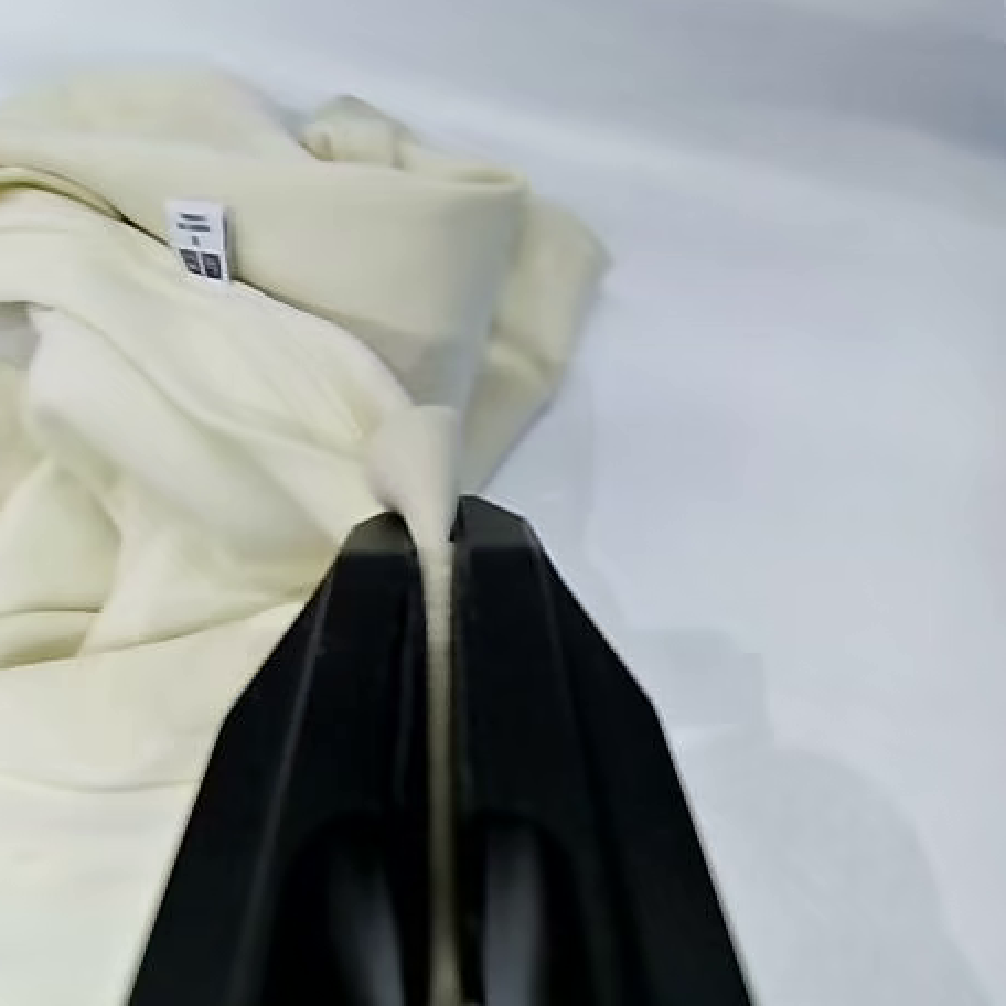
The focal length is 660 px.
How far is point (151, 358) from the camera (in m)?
0.121
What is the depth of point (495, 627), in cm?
6.7
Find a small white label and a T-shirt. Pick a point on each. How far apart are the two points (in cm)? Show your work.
Small white label: pixel (199, 237), depth ≈ 13.4 cm
T-shirt: pixel (186, 455), depth ≈ 11.5 cm
Difference in the image plane ≈ 4.6 cm
Depth difference = 13.4 − 11.5 = 1.9 cm
Total distance = √(difference in the image plane² + depth difference²) = √(4.6² + 1.9²) = 5.0 cm
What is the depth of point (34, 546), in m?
0.132
